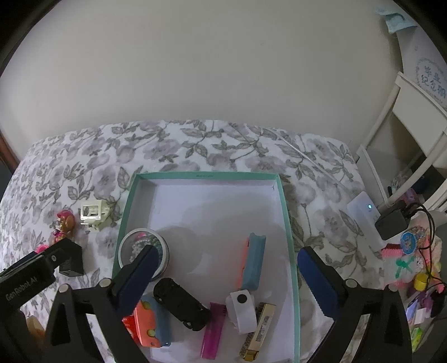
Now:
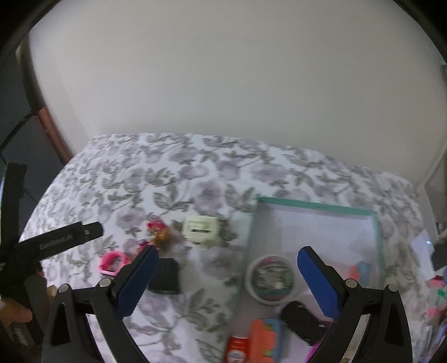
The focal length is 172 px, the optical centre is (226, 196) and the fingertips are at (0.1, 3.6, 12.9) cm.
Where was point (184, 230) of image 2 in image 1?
[81, 216]
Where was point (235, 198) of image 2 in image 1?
[125, 180]
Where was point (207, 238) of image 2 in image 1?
[97, 221]
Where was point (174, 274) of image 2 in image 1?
[75, 256]
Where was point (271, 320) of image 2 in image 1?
[147, 298]
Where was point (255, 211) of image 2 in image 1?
[131, 188]
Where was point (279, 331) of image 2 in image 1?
[157, 310]
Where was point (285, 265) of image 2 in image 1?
[155, 239]
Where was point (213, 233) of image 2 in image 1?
[100, 215]
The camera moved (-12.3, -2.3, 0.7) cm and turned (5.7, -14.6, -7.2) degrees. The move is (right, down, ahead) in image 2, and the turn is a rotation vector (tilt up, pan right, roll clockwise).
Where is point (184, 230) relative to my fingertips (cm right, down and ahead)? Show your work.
Same point in image 1: (81, 216)
Lens distortion: too large to triangulate
Depth ~ 25.8 cm
Right of the camera ~ -6.5 cm
Down from the camera ~ 5.2 cm
Offset = (right, down, depth) - fingertips = (-6.5, 5.2, 25.8) - (0.1, 3.6, 12.9) = (-6.6, 1.6, 12.9) cm
Is that point where the fingertips would close? no
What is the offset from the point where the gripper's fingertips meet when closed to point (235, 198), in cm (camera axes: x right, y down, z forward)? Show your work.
Same point in image 1: (125, 180)
Lens distortion: too large to triangulate
Depth ~ 31.3 cm
Right of the camera = (x - centre x) * depth / focal length = (235 - 226) * 31.3 / 172 = 1.6 cm
Down from the camera = (y - centre y) * depth / focal length = (198 - 196) * 31.3 / 172 = 0.4 cm
Offset = (right, down, depth) - fingertips = (1.6, 0.4, 31.3) - (0.1, 3.6, 12.9) = (1.5, -3.2, 18.4) cm
Is that point where the fingertips would close? no
